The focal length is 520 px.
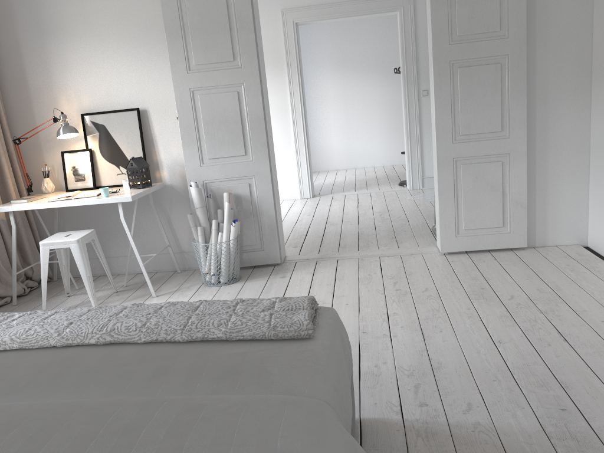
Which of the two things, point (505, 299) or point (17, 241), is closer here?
point (505, 299)

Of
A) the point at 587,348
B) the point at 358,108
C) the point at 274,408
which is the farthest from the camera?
the point at 358,108

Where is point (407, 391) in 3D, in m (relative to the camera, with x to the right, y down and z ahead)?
(0.47, 0.74, 2.33)

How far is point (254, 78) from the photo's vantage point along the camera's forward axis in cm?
403

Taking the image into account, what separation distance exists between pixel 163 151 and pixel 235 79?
0.86m

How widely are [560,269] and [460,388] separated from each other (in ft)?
5.77

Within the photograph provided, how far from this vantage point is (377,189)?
7475mm

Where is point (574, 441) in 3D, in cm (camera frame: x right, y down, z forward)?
(99, 79, 190)

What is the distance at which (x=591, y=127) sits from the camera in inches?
153

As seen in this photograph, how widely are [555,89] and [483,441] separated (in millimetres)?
2911

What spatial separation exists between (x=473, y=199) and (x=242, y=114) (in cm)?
191

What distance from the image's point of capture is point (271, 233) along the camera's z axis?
4301mm

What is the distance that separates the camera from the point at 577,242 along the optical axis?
4124 mm

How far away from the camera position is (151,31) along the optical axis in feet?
13.4

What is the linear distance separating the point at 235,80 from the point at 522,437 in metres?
3.11

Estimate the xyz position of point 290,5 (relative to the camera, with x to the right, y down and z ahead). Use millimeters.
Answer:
(-149, -2850, 6787)

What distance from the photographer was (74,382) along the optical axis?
1.55 m

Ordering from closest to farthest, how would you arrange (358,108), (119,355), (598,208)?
(119,355) → (598,208) → (358,108)

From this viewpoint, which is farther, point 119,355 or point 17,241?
point 17,241

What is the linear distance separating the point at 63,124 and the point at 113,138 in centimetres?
38

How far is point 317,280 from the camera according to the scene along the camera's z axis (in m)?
3.91

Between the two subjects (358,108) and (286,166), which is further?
(358,108)

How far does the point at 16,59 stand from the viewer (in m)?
4.24
